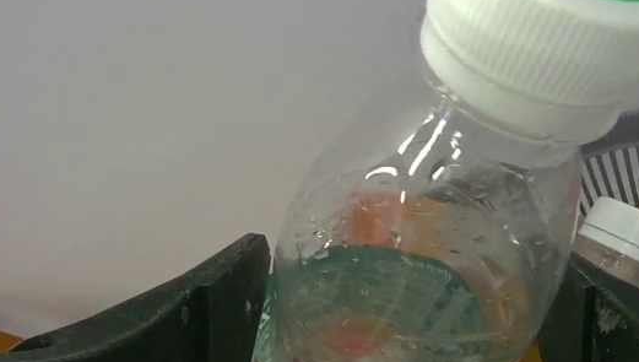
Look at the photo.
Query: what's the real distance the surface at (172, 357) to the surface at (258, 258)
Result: 5.2 centimetres
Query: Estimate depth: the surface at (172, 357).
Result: 9.2 centimetres
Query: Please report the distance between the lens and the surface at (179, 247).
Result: 48.8 centimetres
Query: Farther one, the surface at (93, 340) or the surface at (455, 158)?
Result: the surface at (455, 158)
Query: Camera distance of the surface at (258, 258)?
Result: 14.3 centimetres
